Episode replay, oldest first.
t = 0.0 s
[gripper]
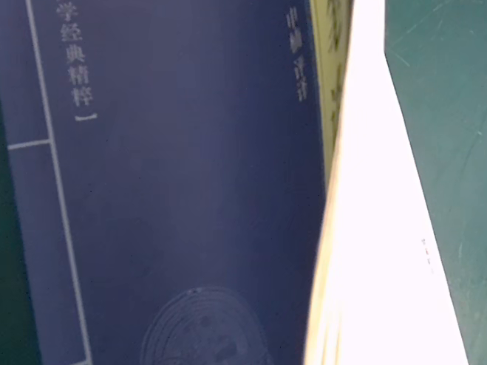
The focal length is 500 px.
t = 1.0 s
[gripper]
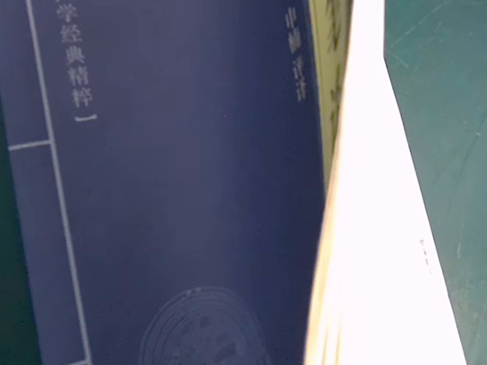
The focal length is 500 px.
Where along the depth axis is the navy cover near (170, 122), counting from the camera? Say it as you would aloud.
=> One hundred thirty-one millimetres.
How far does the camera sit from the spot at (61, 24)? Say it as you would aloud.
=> One hundred thirty-one millimetres.
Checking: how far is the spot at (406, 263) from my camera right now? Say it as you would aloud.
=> One hundred sixty-five millimetres.
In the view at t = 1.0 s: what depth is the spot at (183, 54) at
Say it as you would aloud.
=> One hundred thirty-one millimetres.
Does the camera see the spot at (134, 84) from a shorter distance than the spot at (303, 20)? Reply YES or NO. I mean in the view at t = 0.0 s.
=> NO.
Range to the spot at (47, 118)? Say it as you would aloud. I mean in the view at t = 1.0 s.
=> One hundred twenty-eight millimetres.
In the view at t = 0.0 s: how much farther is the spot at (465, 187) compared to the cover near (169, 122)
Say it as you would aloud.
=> Fifty-nine millimetres.
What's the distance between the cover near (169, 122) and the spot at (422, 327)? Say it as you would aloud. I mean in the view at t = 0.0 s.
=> One hundred four millimetres.
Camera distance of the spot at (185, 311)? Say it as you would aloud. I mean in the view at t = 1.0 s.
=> One hundred twenty-nine millimetres.
